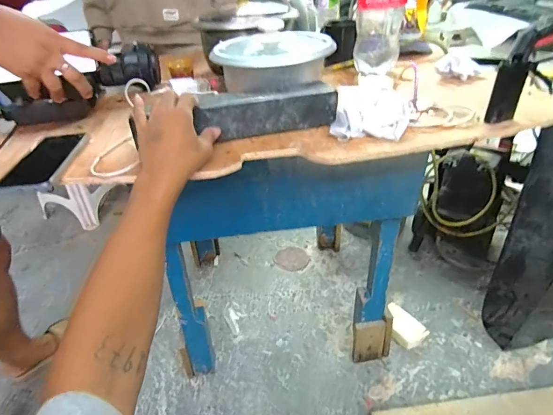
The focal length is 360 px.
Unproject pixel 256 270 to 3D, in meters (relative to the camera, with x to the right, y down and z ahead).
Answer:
(-0.079, 0.238, 1.357)

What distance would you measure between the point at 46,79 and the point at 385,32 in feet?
2.041

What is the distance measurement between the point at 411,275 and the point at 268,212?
77.3 centimetres

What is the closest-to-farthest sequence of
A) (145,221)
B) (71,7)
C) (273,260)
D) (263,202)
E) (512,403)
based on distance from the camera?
(145,221) → (263,202) → (512,403) → (273,260) → (71,7)

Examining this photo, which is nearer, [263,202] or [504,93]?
[504,93]

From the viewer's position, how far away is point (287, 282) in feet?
4.302

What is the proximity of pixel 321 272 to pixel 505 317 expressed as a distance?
1.866 ft

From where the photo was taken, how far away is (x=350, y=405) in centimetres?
95.5

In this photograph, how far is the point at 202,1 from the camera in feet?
3.718

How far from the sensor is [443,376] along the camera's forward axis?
101.0 centimetres

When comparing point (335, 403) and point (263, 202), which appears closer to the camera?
point (263, 202)

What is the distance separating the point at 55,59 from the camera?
51.0 cm

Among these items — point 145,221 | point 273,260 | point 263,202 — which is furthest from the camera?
point 273,260

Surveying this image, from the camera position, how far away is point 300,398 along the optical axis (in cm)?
97.3

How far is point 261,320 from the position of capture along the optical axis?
3.883 ft

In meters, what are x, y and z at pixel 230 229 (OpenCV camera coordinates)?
(-0.093, 0.044, 0.719)

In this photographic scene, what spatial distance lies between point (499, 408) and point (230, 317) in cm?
74.9

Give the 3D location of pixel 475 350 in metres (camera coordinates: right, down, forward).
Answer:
(0.561, 0.406, 1.069)

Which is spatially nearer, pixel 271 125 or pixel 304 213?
pixel 271 125

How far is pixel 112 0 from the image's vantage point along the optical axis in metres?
1.170

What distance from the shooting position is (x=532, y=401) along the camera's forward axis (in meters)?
0.924

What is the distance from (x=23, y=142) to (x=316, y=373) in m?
0.898

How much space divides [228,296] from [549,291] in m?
0.904
